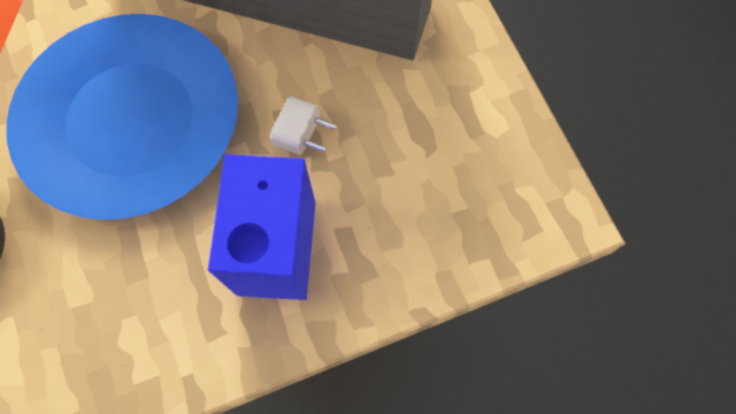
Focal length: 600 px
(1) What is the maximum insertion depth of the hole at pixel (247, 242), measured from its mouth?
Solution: About 11 millimeters
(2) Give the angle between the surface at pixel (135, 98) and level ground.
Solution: About 0°
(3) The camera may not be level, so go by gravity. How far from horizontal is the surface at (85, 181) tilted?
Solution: About 24°
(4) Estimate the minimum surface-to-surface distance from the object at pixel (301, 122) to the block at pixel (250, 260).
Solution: About 33 millimeters
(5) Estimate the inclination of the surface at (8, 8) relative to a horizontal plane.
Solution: About 38°
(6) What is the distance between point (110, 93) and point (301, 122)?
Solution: About 150 millimeters
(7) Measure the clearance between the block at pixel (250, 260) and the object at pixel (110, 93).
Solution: About 28 millimeters
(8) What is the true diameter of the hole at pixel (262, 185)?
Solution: About 6 millimeters
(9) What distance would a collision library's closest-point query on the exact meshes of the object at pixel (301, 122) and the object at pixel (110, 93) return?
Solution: About 26 millimeters
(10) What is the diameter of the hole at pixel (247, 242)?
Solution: About 23 millimeters
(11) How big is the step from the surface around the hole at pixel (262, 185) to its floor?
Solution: About 4 millimeters
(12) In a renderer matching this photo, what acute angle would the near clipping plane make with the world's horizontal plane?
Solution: About 19°
